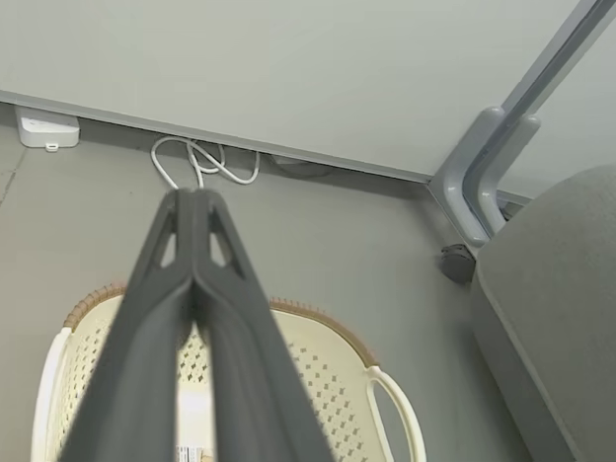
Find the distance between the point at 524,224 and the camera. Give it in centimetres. 67.8 centimetres.
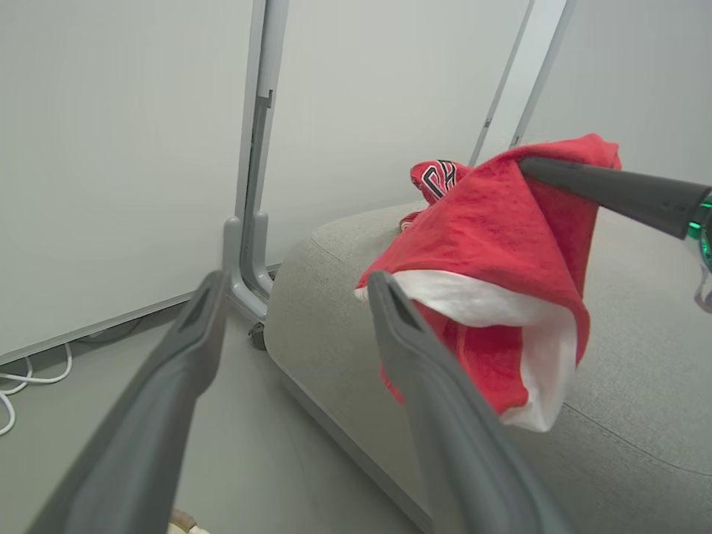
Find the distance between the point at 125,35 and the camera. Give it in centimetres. 45.0 centimetres.
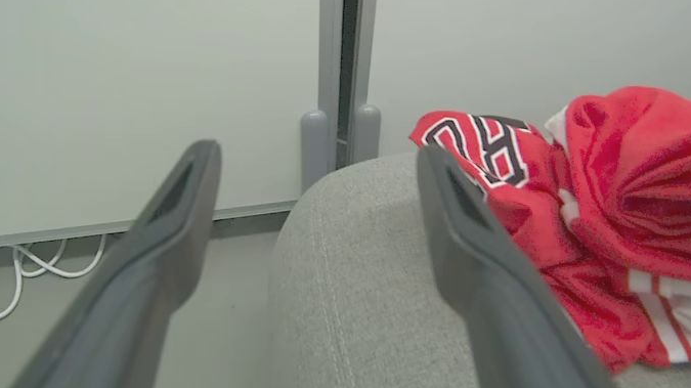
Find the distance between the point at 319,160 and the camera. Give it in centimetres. 75.4 centimetres.
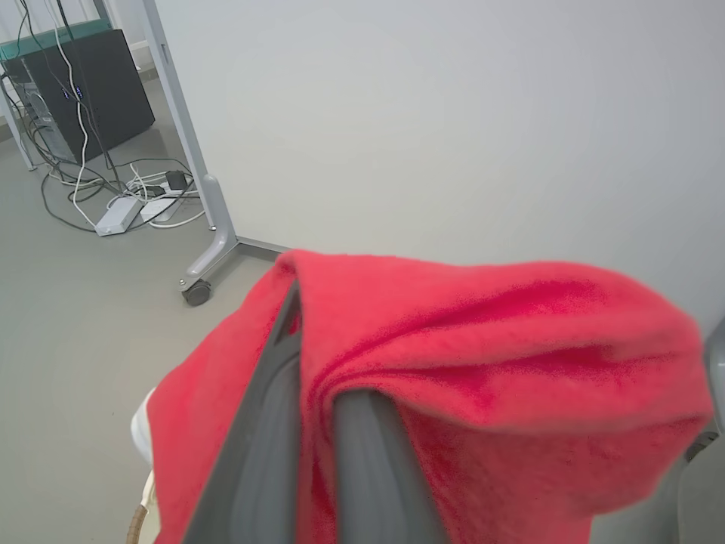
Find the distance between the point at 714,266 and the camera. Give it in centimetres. 53.5 centimetres.
